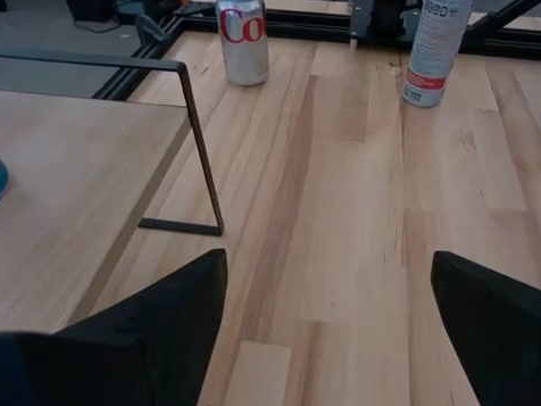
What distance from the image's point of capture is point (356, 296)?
1.052ft

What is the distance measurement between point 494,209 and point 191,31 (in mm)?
594

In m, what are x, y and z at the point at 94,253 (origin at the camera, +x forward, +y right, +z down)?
(0.188, -0.085, 0.025)

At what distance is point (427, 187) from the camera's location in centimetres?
40.3

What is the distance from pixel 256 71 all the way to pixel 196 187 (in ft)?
0.709

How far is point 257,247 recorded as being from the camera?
0.362 m

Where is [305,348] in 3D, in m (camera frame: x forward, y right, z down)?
(0.294, 0.028, 0.118)

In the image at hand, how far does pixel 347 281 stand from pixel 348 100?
292 mm

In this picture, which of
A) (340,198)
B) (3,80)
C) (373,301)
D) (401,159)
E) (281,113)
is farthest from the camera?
(3,80)

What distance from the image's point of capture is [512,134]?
0.457m

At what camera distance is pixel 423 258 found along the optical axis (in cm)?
34.2

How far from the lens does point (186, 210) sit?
0.400 m

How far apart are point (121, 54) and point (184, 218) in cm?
251.6

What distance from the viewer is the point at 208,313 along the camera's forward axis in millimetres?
89

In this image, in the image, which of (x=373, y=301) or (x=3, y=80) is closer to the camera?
(x=373, y=301)

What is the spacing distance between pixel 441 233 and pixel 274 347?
0.201 meters

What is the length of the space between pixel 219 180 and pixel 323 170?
120mm

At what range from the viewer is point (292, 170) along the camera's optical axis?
0.433 metres

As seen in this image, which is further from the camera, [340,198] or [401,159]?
[401,159]

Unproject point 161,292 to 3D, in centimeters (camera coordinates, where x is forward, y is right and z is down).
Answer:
(7.7, -2.2, 1.8)

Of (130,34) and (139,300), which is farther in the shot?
(130,34)

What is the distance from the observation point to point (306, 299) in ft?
1.058

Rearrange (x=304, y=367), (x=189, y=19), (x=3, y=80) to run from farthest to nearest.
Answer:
(x=3, y=80) > (x=189, y=19) > (x=304, y=367)
